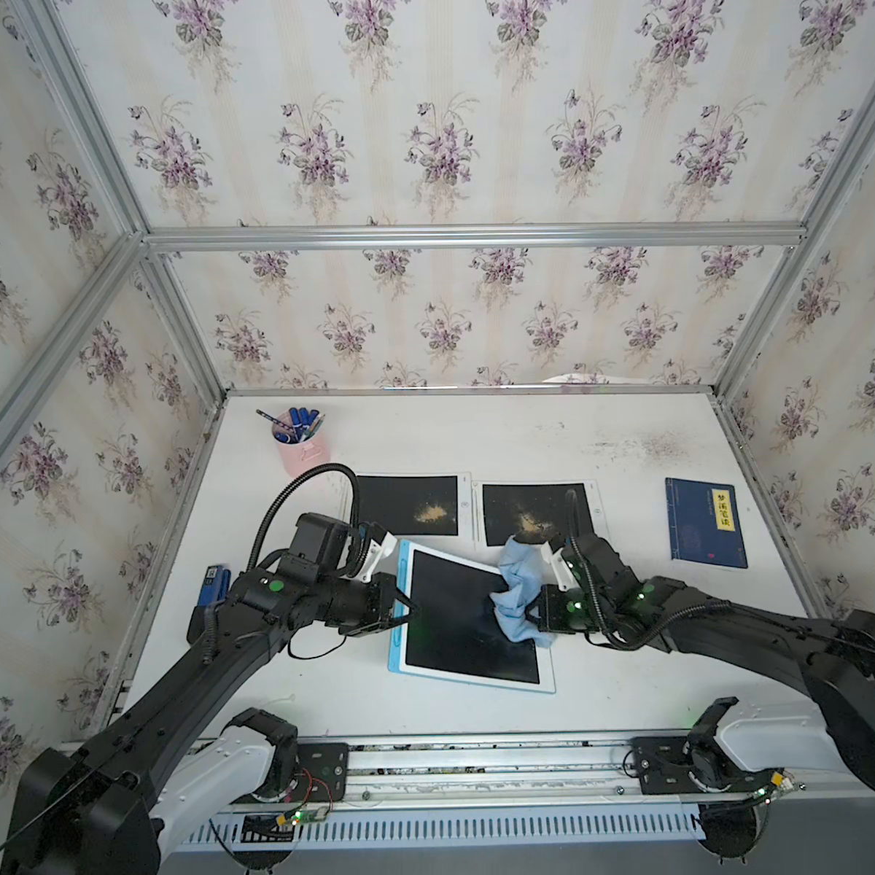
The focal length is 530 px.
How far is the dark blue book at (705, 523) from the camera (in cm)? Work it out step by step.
Actual size ≈ 13.8 cm
Edges: (669, 523), (741, 523)
Size in pixels = 741 - 669 = 72 px
Distance = focal length * actual size / size in pixels = 530 * 13.8 / 72 = 101.6 cm
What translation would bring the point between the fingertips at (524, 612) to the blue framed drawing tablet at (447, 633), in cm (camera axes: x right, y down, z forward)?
-12.8, 8.6, 14.8
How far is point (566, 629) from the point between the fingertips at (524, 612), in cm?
10.3
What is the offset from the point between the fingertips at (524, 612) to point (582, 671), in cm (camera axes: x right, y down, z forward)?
9.0, 8.7, -2.0
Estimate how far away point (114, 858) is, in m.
0.38
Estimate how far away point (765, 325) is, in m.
1.12
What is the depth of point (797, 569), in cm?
100.7
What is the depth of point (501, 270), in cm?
107.3
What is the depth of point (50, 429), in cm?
77.2
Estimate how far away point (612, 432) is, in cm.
116.7
